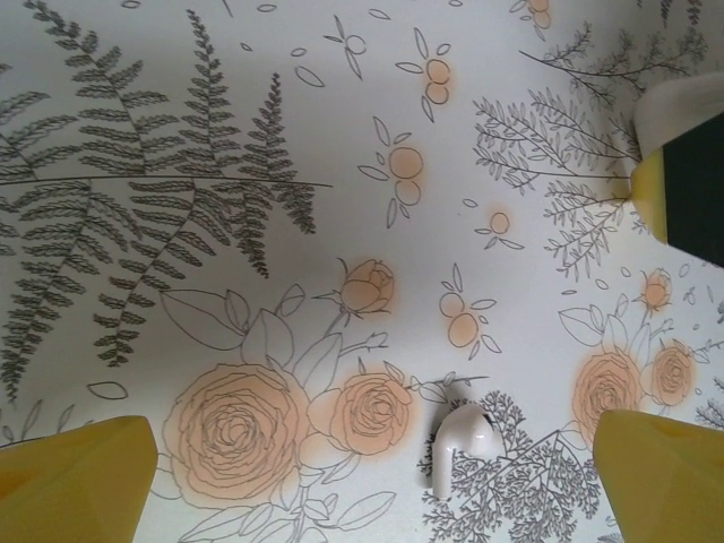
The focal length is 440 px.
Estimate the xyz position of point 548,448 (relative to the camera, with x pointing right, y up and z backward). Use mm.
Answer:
(70, -68, -168)

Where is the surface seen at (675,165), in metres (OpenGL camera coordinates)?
(0.107, 0.037, -0.150)

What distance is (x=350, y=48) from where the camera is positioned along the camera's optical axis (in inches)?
5.66

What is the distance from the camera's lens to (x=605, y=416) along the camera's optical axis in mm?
92

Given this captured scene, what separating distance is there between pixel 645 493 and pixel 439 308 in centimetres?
8.2

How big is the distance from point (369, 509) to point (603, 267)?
13.3 centimetres

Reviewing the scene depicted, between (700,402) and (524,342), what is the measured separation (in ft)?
0.361

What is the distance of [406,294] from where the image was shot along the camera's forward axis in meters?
0.148

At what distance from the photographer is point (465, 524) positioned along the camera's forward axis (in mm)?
152

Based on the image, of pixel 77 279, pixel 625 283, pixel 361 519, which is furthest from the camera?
pixel 625 283

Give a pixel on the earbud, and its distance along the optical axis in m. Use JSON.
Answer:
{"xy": [458, 447], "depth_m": 0.144}

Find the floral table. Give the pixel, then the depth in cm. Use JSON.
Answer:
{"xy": [226, 136], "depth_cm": 12.8}

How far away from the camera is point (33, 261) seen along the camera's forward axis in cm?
10.8

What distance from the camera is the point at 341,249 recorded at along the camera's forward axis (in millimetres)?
139

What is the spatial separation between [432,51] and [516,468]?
0.155 meters

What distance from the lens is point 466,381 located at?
0.509ft

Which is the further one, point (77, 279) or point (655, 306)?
point (655, 306)

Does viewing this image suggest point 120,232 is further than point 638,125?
No

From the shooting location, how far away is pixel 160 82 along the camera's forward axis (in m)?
0.121
